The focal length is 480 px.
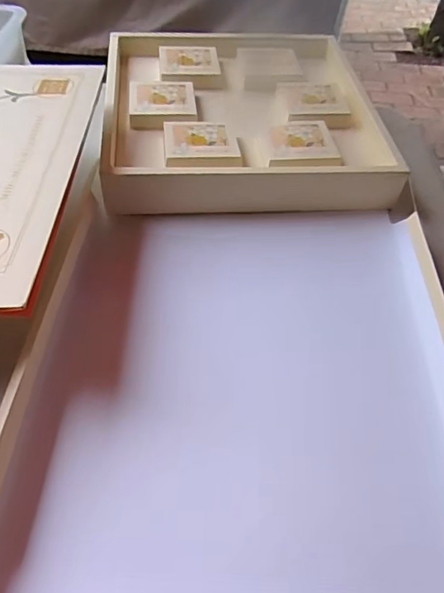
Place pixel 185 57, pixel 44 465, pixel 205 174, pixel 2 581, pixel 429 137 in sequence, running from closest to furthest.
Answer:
1. pixel 2 581
2. pixel 44 465
3. pixel 205 174
4. pixel 185 57
5. pixel 429 137

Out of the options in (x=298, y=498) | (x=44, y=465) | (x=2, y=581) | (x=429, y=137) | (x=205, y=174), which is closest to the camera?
(x=2, y=581)

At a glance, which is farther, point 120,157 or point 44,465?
point 120,157

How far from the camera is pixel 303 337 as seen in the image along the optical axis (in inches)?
20.00

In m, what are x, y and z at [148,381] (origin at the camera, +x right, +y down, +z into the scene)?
(-0.069, 0.079, 0.446)

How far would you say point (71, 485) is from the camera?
382mm

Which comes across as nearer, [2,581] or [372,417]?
[2,581]

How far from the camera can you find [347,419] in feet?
1.472

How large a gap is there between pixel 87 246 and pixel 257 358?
8.76 inches

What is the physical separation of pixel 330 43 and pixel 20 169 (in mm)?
561

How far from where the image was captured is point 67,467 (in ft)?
1.255

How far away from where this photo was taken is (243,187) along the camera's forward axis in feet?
1.880

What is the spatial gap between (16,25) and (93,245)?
38.4cm

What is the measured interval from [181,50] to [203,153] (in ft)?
0.847

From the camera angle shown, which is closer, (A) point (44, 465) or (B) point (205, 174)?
(A) point (44, 465)

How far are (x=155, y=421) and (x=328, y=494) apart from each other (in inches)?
6.69

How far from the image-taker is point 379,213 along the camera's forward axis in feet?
1.935

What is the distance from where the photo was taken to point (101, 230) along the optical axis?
1.778 ft

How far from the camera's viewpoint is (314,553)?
41.3 centimetres

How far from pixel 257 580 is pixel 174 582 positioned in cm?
7.1

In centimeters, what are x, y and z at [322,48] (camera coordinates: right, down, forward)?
(16.0, -39.5, 76.4)

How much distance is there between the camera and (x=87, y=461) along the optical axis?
0.395 metres

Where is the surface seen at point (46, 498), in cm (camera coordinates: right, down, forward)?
(-13.5, 15.5, 36.3)
